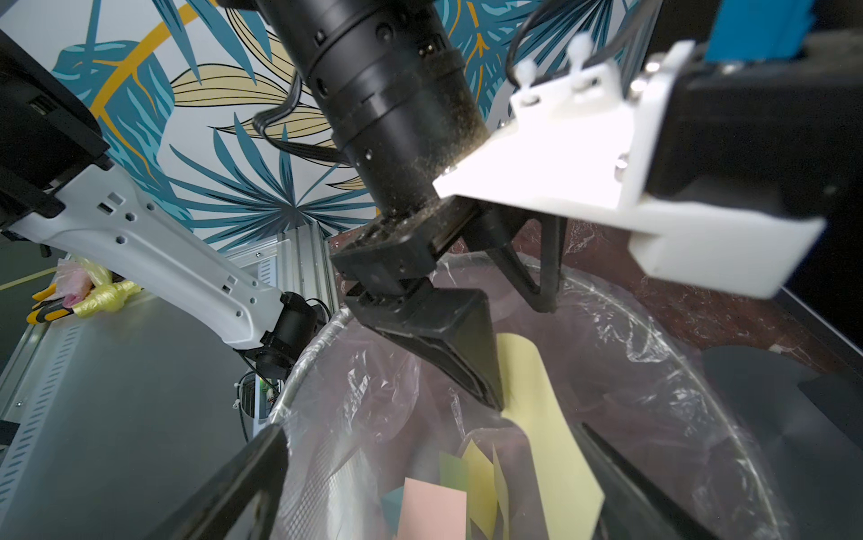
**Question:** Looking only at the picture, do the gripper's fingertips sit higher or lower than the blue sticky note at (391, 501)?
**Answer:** higher

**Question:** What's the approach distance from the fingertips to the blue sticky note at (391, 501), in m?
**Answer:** ~0.070 metres

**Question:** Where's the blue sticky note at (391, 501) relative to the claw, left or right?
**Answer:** left

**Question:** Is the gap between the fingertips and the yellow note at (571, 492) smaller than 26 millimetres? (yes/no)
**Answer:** no

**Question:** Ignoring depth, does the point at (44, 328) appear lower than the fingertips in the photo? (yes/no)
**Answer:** no

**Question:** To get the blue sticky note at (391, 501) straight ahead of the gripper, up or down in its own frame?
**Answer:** down

